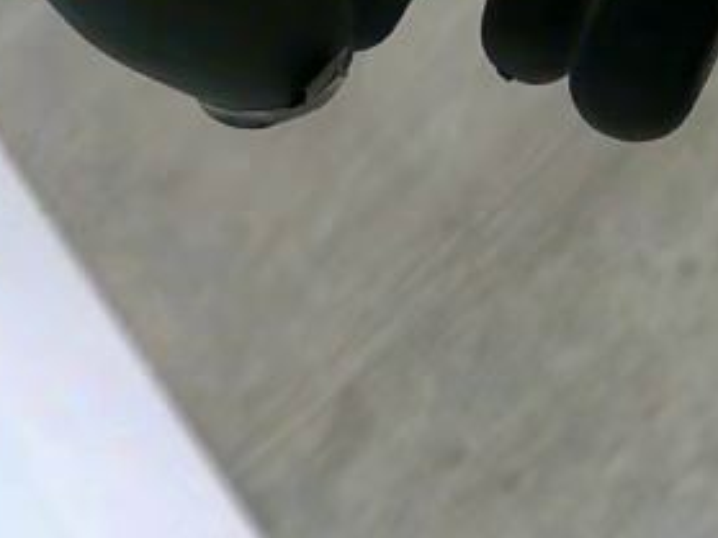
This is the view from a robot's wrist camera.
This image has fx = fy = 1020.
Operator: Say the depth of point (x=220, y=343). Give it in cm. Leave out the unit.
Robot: 79.1
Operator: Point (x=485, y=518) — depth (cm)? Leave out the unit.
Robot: 69.5
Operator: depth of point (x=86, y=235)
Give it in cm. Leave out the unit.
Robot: 85.0
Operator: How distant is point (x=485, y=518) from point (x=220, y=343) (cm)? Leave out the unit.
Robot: 23.9
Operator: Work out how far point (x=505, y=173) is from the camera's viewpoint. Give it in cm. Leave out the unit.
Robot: 70.3
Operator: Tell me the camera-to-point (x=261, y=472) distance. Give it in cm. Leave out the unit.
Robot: 76.9
